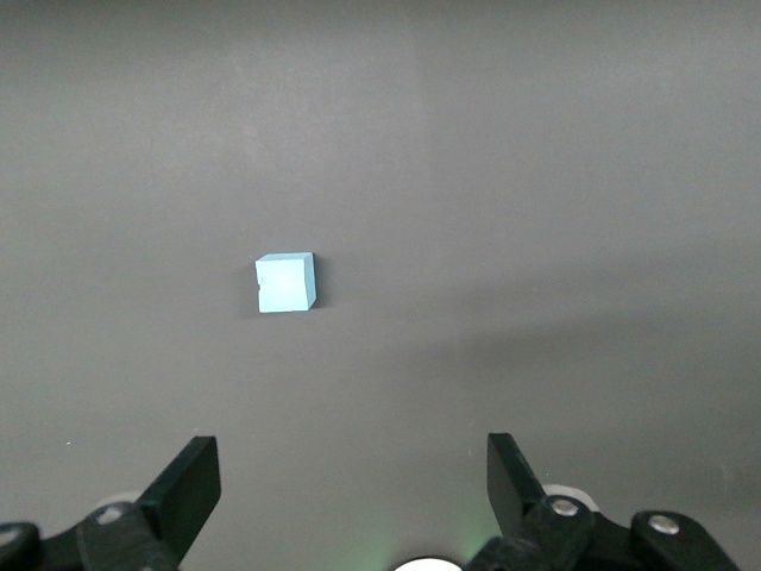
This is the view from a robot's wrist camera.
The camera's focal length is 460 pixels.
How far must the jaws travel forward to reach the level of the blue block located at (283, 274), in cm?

37.7 cm.

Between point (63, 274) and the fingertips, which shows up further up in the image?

Point (63, 274).

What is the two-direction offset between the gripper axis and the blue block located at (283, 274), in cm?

Left by 10.7 cm, up by 4.8 cm.

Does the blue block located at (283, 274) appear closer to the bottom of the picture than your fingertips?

No.

